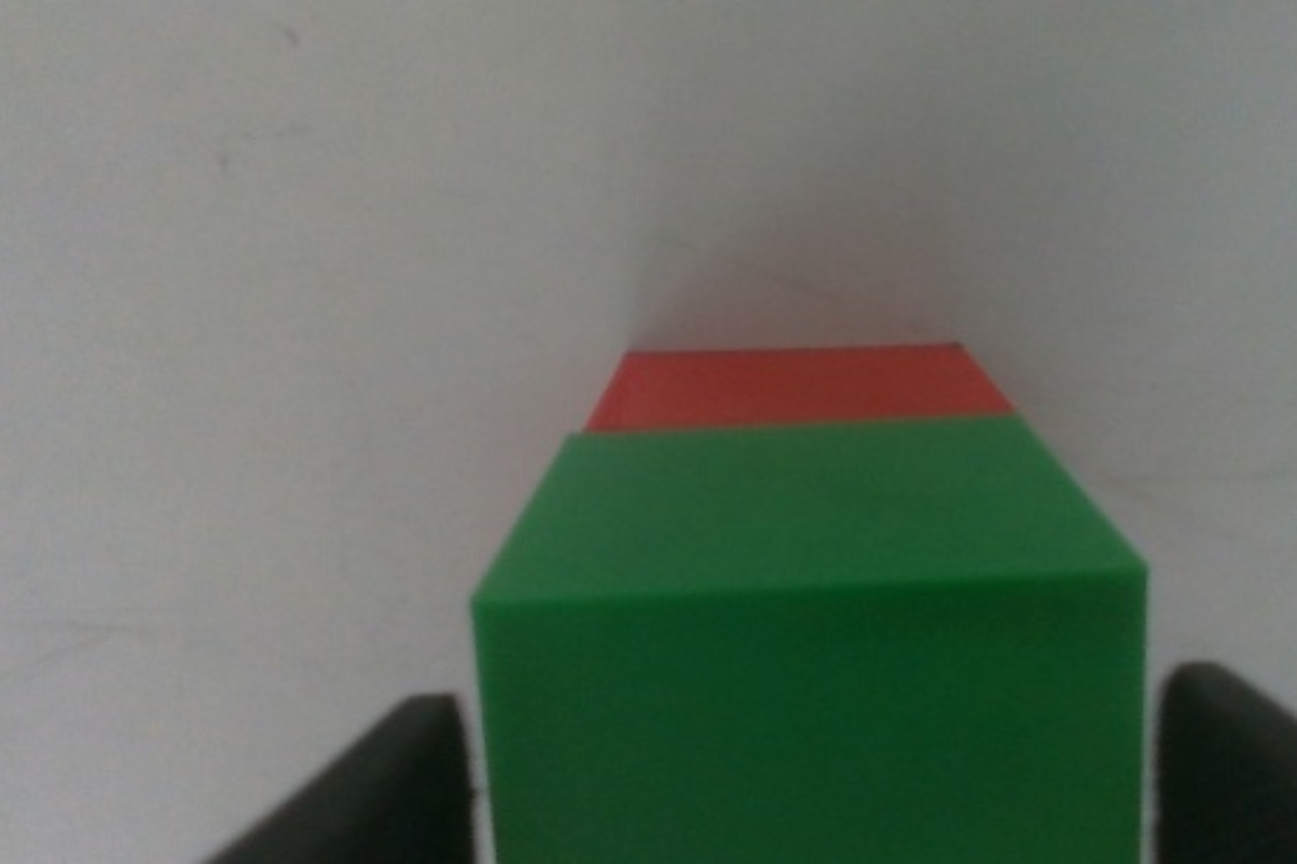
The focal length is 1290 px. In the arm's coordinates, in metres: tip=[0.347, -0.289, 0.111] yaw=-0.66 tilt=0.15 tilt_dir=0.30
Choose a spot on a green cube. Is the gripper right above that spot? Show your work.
Green cube: pixel (816, 682)
Where the gripper would land: (828, 787)
Gap right in the image ~ -0.002 m
Gap up in the image ~ 0.017 m
Image right, in the arm's axes = (cos(yaw), sin(yaw)) = (cos(-0.66), sin(-0.66)) = (0.790, -0.613)
Image up, in the arm's axes = (-sin(yaw), cos(yaw)) = (0.613, 0.790)
Move = gap right * image right + gap up * image up = -0.002 * (0.790, -0.613) + 0.017 * (0.613, 0.790) = (0.009, 0.015) m
New position = tip + move = (0.347, -0.289) + (0.009, 0.015) = (0.356, -0.274) m
Distance to move = sqrt(0.009**2 + 0.015**2) = 0.017 m
Lined up (within 0.02 m)? 0.017 < 0.02, so yes
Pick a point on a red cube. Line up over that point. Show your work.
Red cube: pixel (793, 389)
Where the gripper would land: (828, 787)
Gap right in the image ~ 0.003 m
Gap up in the image ~ 0.027 m
Image right, in the arm's axes = (cos(yaw), sin(yaw)) = (cos(-0.66), sin(-0.66)) = (0.790, -0.613)
Image up, in the arm's axes = (-sin(yaw), cos(yaw)) = (0.613, 0.790)
Move = gap right * image right + gap up * image up = 0.003 * (0.790, -0.613) + 0.027 * (0.613, 0.790) = (0.019, 0.019) m
New position = tip + move = (0.347, -0.289) + (0.019, 0.019) = (0.366, -0.270) m
Distance to move = sqrt(0.019**2 + 0.019**2) = 0.027 m
Lined up before moving (within 0.02 m)? 0.027 >= 0.02, so no
